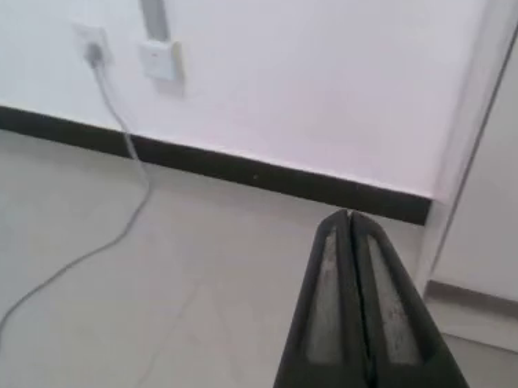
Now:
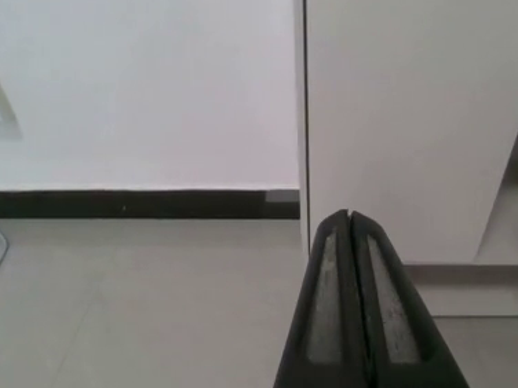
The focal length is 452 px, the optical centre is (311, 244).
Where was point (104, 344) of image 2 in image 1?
[222, 303]
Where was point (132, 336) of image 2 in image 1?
[248, 302]
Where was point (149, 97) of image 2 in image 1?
[309, 82]
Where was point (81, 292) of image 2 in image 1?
[209, 249]
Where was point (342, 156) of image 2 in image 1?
[499, 193]
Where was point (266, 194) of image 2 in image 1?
[390, 194]
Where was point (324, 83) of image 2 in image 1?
[506, 123]
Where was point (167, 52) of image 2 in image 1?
[338, 45]
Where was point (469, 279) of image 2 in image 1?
out of view
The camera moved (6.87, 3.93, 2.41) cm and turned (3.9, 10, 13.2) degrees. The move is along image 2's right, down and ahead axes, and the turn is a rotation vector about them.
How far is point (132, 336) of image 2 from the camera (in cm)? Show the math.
Same point in image 1: (248, 302)
Lens distortion: small
Corrected for the turn = (248, 302) rotated by (-3.9, -10, -13.2) degrees = (184, 359)
Parallax in x = 184 - 132 = 52 px
Pixels from centre = 184 - 311 = -127 px
Depth = (focal length * move right - pixels from centre * move ahead) / parallax = (452 * 6.87 - (-127) * 2.41) / 52 = (3105.24 - (-306.07)) / 52 = 3411.31 / 52 = 65.6 cm
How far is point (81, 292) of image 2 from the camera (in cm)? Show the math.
Same point in image 1: (209, 249)
Lens distortion: small
Corrected for the turn = (209, 249) rotated by (-3.9, -10, -13.2) degrees = (130, 315)
Parallax in x = 130 - 81 = 49 px
Pixels from centre = 130 - 311 = -181 px
Depth = (focal length * move right - pixels from centre * move ahead) / parallax = (452 * 6.87 - (-181) * 2.41) / 49 = (3105.24 - (-436.21)) / 49 = 3541.45 / 49 = 72.3 cm
